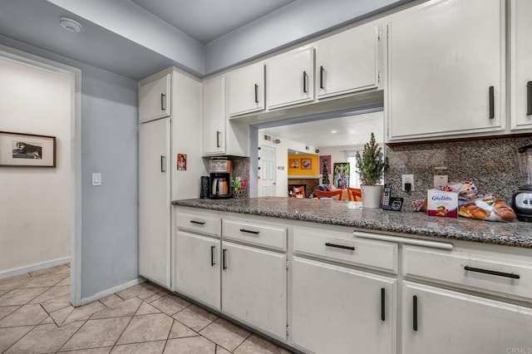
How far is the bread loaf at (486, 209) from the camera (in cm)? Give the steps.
Edges: (457, 210), (513, 211)
Actual span: about 29.1 cm
Span in pixels = sqrt((513 - 457)^2 + (211 - 210)^2) = 56 px
Focal length: about 240 px
Distance = focal length * actual span / span in pixels = 240 * 29.1 / 56 = 124.7 cm
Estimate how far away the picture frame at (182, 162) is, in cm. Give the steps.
Edges: (181, 153), (181, 170)
Actual span: about 16.9 cm
Span in pixels = 170 - 153 = 17 px
Distance = focal length * actual span / span in pixels = 240 * 16.9 / 17 = 238.6 cm
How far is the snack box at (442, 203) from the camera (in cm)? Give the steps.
Edges: (426, 203), (458, 203)
Actual span: about 18.1 cm
Span in pixels = 458 - 426 = 32 px
Distance = focal length * actual span / span in pixels = 240 * 18.1 / 32 = 135.8 cm
